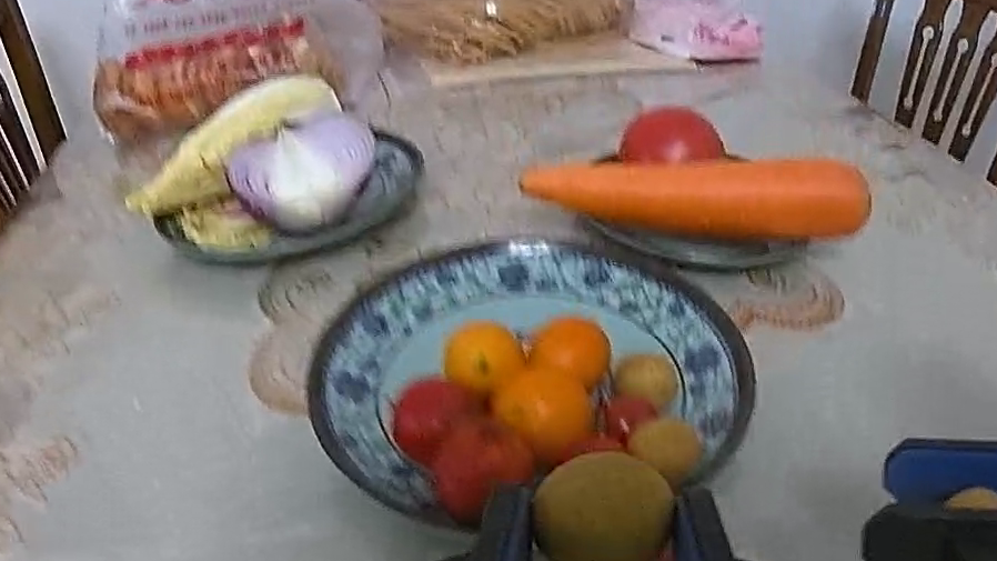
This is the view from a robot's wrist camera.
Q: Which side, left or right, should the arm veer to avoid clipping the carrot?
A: Left
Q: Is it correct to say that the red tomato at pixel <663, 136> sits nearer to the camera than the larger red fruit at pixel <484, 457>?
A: No
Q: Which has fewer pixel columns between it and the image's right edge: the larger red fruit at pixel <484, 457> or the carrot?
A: The carrot
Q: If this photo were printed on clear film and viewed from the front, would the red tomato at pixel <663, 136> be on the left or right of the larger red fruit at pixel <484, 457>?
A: Right
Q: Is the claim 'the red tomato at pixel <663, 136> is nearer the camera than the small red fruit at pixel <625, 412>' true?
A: No
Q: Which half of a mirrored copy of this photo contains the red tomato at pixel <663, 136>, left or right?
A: Left
